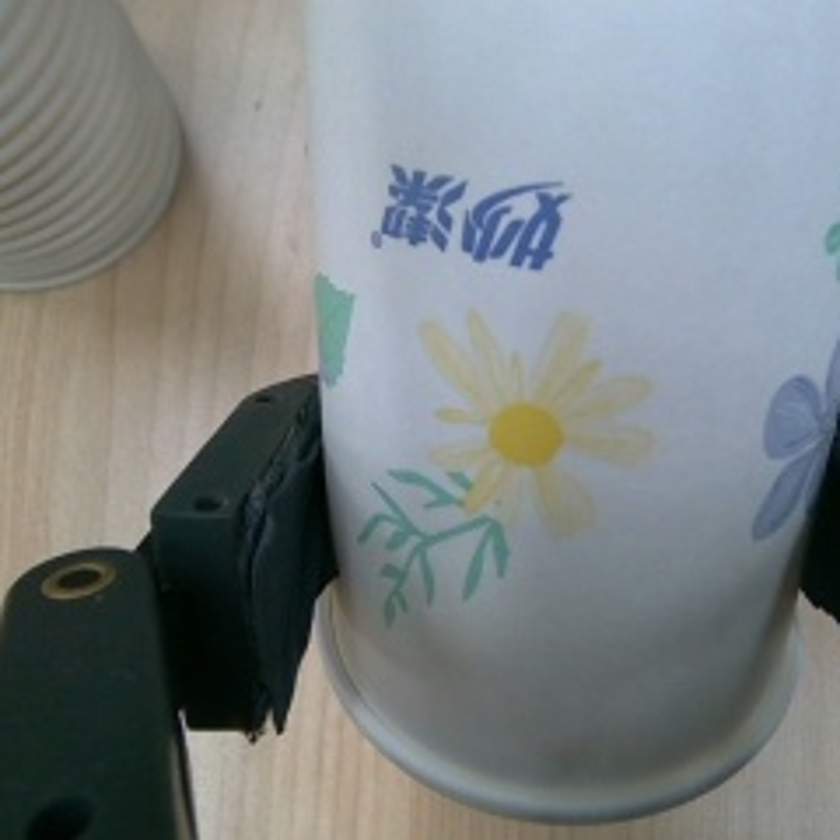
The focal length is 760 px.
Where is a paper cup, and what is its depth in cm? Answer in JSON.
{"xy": [603, 166], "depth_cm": 5.8}
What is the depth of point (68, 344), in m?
0.179
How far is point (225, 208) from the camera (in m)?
0.187
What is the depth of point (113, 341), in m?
0.180
